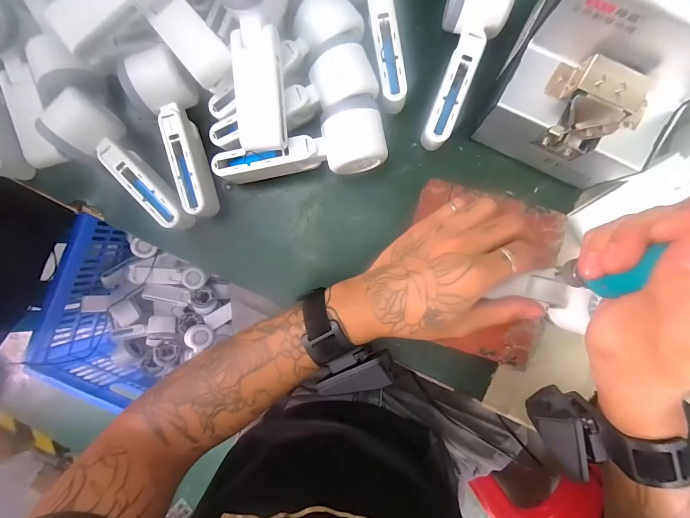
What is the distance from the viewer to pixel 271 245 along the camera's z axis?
14.05 inches

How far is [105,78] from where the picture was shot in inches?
13.39

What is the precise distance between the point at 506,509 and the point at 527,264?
74.7 centimetres

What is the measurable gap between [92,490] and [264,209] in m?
0.263

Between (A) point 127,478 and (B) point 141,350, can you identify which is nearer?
(A) point 127,478

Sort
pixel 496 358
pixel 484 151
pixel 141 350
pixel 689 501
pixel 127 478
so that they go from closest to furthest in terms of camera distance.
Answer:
pixel 689 501 → pixel 127 478 → pixel 496 358 → pixel 484 151 → pixel 141 350

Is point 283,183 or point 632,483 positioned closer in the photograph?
point 632,483

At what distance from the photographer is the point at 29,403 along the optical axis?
38.10 inches

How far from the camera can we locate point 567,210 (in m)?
0.332

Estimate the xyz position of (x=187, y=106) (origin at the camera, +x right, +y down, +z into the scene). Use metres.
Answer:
(-0.161, -0.156, 0.339)

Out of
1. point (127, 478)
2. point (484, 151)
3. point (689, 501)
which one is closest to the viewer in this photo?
point (689, 501)

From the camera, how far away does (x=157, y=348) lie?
74.9 cm

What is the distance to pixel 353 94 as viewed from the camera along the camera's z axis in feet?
1.016

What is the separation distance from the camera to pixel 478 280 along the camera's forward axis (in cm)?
23.7

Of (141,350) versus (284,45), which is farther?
(141,350)

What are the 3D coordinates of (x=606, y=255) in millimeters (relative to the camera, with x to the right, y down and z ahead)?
(146, -2, 186)

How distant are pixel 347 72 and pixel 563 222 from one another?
0.236 m

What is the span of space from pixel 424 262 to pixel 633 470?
18.7 cm

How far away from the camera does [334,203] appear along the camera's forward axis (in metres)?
0.349

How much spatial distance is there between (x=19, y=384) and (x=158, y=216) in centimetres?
107.8

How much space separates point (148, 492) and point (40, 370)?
0.596 meters

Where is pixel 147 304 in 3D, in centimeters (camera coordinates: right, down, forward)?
(-45.6, 10.5, 76.5)

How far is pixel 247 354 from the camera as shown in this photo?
0.920ft
